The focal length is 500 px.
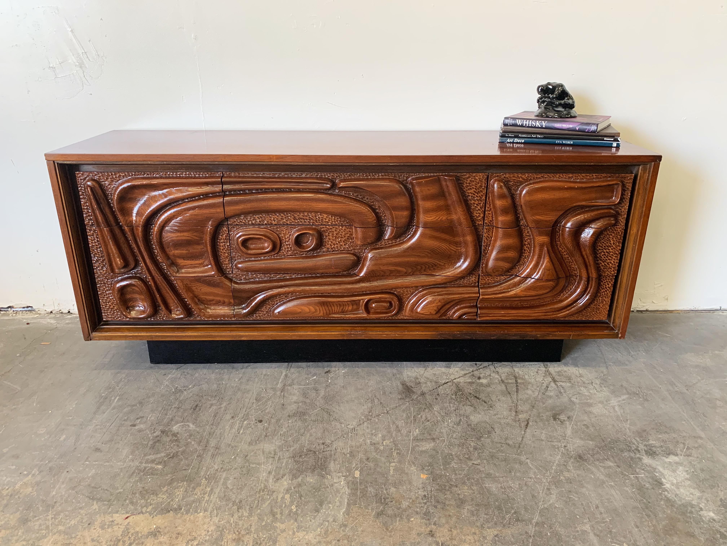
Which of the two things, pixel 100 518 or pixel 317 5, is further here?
pixel 317 5

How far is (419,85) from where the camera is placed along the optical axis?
79.7 inches

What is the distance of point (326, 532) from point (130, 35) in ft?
6.28

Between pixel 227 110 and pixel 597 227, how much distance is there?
4.86ft

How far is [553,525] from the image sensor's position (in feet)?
4.11

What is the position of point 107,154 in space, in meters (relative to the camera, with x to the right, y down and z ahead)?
(-0.80, -0.37, 1.56)

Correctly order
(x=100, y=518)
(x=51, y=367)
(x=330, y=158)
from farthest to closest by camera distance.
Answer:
(x=51, y=367)
(x=330, y=158)
(x=100, y=518)

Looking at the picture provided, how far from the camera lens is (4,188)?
7.06 ft

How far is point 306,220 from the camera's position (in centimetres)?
167

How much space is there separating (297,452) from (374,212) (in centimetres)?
79

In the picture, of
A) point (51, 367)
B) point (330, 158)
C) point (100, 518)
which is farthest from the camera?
point (51, 367)

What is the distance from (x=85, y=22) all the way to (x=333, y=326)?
152cm

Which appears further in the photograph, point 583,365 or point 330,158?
point 583,365

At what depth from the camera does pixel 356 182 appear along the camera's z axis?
1.61 metres

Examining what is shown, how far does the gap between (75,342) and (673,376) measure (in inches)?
93.7

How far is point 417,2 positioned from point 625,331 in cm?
145

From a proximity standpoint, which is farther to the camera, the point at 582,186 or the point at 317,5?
the point at 317,5

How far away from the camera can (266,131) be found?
2057 mm

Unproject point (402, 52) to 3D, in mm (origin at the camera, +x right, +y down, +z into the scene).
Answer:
(156, -872, 1979)

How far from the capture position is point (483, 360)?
1964 millimetres

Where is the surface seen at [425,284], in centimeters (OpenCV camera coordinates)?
(22, 4, 175)

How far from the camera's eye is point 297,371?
1.89m

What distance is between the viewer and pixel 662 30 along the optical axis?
1.94 meters
